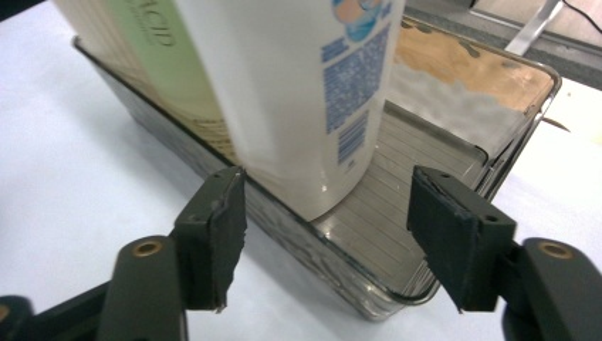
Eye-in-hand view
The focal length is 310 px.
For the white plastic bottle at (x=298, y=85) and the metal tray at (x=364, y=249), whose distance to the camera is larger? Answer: metal tray
